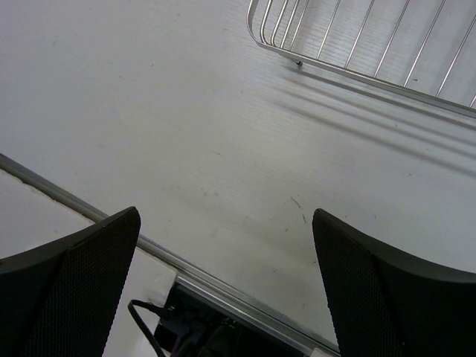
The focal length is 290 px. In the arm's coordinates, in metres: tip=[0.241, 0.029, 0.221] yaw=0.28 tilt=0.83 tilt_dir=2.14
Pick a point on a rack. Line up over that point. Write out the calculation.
Rack: at (410, 48)
Where the gripper would land: (284, 179)
Gap right in the picture: about 0.126 m
Gap up in the picture: about 0.139 m
Picture right, in the arm's axes = (cos(yaw), sin(yaw)) = (cos(0.28), sin(0.28)) = (0.961, 0.276)
Picture up, in the arm's axes = (-sin(yaw), cos(yaw)) = (-0.276, 0.961)
Move = gap right * picture right + gap up * picture up = 0.126 * (0.961, 0.276) + 0.139 * (-0.276, 0.961) = (0.083, 0.168) m
Goal = tip + move = (0.241, 0.029) + (0.083, 0.168) = (0.324, 0.197) m
Distance to move = sqrt(0.083^2 + 0.168^2) = 0.187 m
Lined up before moving (within 0.02 m)? 0.187 >= 0.02, so no
